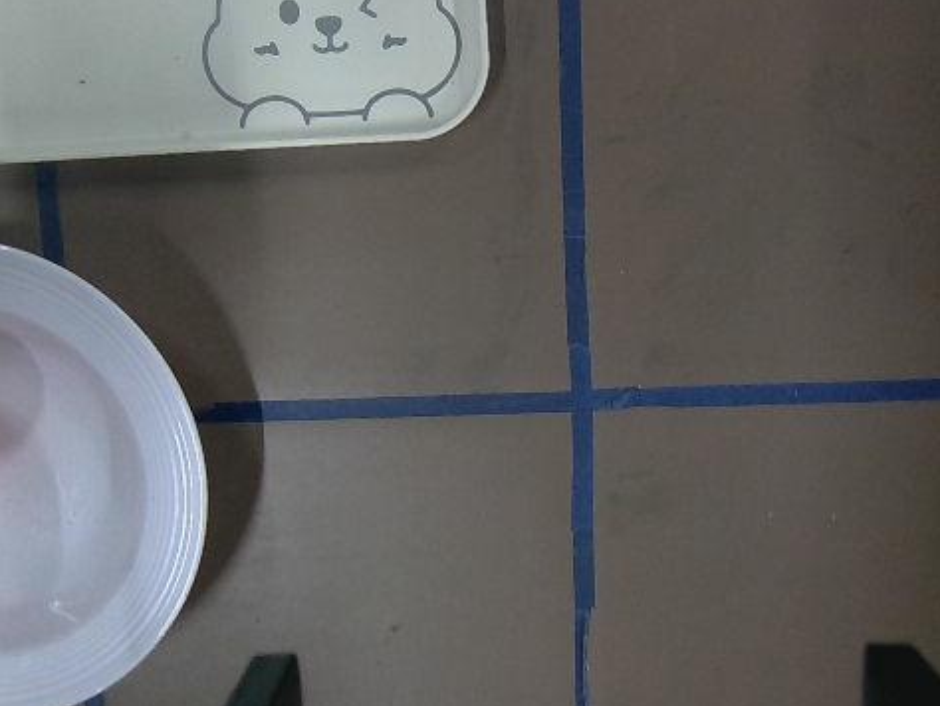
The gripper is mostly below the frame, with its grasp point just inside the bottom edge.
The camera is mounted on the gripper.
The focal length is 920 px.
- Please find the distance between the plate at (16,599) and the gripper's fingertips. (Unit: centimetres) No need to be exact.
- I'd put it at 38 centimetres.
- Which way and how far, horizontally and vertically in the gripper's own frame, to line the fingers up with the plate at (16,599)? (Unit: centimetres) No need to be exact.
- Shift 25 centimetres left and 9 centimetres down.
